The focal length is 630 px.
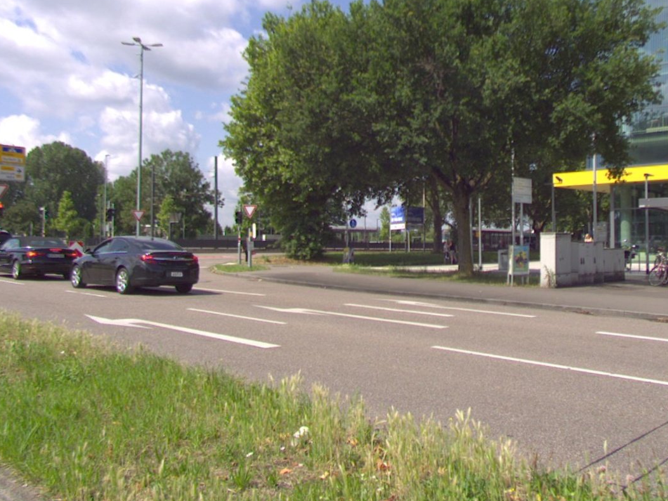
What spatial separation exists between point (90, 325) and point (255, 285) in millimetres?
11725

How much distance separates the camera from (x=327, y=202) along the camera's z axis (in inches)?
1725

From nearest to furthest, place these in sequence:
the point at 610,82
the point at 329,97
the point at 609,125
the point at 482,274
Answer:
the point at 610,82 < the point at 609,125 < the point at 329,97 < the point at 482,274

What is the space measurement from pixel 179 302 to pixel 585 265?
12692 mm

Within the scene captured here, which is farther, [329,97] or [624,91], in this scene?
[329,97]

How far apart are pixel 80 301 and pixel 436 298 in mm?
8622

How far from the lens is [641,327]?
11455 millimetres

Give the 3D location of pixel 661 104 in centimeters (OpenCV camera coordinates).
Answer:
(1082, -468, 1971)

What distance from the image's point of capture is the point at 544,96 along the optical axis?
18544 mm

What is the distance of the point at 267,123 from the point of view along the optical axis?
40.3 meters

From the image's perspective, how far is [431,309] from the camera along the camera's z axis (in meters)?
14.6

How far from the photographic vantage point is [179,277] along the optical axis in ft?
52.7

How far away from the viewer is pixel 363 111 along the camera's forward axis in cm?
2042

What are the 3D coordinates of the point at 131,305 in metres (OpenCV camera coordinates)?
(-4.19, 1.11, 13.87)

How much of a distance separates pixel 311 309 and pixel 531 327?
4.77 meters

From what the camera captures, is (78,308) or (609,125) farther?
(609,125)

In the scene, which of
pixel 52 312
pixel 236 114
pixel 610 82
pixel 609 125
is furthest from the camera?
pixel 236 114

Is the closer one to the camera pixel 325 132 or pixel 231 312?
pixel 231 312

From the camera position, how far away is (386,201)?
48273mm

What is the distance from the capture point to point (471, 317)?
12.7m

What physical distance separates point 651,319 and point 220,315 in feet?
28.6

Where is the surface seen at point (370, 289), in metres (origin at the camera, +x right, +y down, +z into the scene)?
(1.14, 1.14, 19.30)

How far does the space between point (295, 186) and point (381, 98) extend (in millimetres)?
21326
